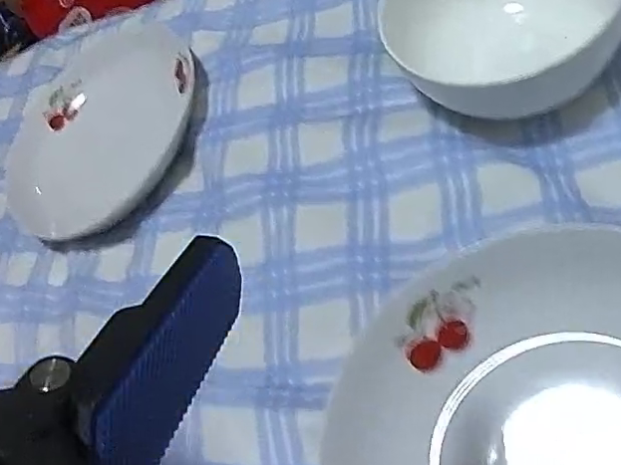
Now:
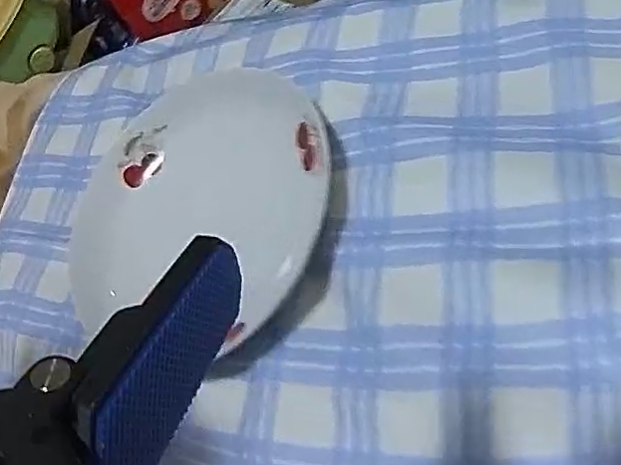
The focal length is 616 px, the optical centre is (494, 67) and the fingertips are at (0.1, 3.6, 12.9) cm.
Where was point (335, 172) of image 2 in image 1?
[199, 88]
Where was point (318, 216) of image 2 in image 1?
[183, 117]
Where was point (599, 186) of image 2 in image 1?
[376, 70]
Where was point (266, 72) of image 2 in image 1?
[154, 29]
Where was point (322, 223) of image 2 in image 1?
[186, 122]
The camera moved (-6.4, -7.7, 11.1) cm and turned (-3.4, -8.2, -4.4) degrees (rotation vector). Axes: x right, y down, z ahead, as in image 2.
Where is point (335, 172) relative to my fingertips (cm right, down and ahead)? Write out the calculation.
Match in image 1: (199, 88)
Lens distortion: noticeable, but triangulation still works here
Without the rotation = (199, 88) rotated by (3.4, 8.2, 4.4) degrees = (302, 33)
Disparity in y = 33 - 172 = -139 px
Pixels from centre = 33 - 67 = -34 px
Depth = (focal length * move down - pixels from centre * move ahead) / disparity = (616 * (-7.7) - (-34) * 11.1) / (-139) = (-4743.2 - (-377.4)) / (-139) = -4365.8 / (-139) = 31.4 cm
Right of the camera: about -8.4 cm
Down from the camera: about 5.6 cm
From the fingertips = (right, down, depth) - fingertips = (-8.4, 5.6, 31.4) - (0.1, 3.6, 12.9) = (-8.5, 2.0, 18.5) cm
Between the fingers? no
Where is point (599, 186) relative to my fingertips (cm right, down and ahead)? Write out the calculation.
Match in image 1: (376, 70)
Lens distortion: small
Without the rotation = (376, 70) rotated by (3.4, 8.2, 4.4) degrees = (467, 28)
Disparity in y = 28 - 186 = -158 px
Pixels from centre = 28 - 67 = -39 px
Depth = (focal length * move down - pixels from centre * move ahead) / disparity = (616 * (-7.7) - (-39) * 11.1) / (-158) = (-4743.2 - (-432.9)) / (-158) = -4310.3 / (-158) = 27.3 cm
Right of the camera: about 4.8 cm
Down from the camera: about 5.4 cm
From the fingertips = (right, down, depth) - fingertips = (4.8, 5.4, 27.3) - (0.1, 3.6, 12.9) = (4.7, 1.8, 14.4) cm
Between the fingers? no
